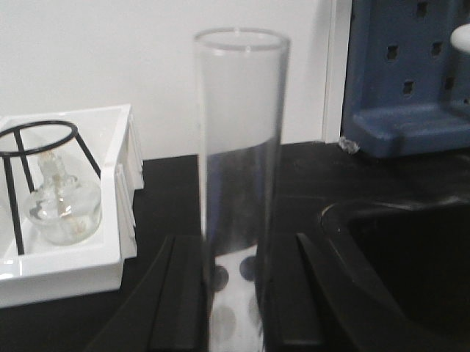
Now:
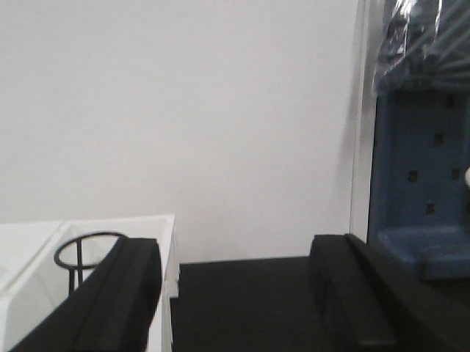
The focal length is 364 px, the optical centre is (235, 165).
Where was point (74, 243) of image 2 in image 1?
[11, 133]
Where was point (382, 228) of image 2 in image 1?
[358, 110]
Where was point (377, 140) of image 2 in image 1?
[356, 9]
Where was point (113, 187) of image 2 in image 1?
[57, 77]
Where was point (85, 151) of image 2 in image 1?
[16, 33]
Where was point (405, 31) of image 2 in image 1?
out of view
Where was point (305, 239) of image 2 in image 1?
hidden
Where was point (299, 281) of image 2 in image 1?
hidden
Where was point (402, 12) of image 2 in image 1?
out of view
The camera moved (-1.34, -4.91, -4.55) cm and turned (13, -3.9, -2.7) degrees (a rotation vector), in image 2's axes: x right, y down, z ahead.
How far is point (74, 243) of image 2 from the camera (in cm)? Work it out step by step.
Match in image 1: (11, 133)
Lens distortion: small
Corrected for the turn = (11, 133) rotated by (-13, 3.9, 2.7) degrees = (43, 206)
Parallax in y = 206 − 243 = -37 px
Pixels from centre = 206 − 165 = 41 px
Depth = (focal length × move down − pixels from centre × move ahead) ÷ parallax = (364 × (-4.91) − 41 × (-4.55)) ÷ (-37) = (-1787.24 − (-186.55)) ÷ (-37) = -1600.69 ÷ (-37) = 43.3 cm
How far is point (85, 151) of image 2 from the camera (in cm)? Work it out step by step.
Match in image 1: (16, 33)
Lens distortion: small
Corrected for the turn = (16, 33) rotated by (-13, 3.9, 2.7) degrees = (63, 115)
Parallax in y = 115 − 151 = -36 px
Pixels from centre = 115 − 165 = -50 px
Depth = (focal length × move down − pixels from centre × move ahead) ÷ parallax = (364 × (-4.91) − (-50) × (-4.55)) ÷ (-36) = (-1787.24 − 227.5) ÷ (-36) = -2014.74 ÷ (-36) = 56.0 cm
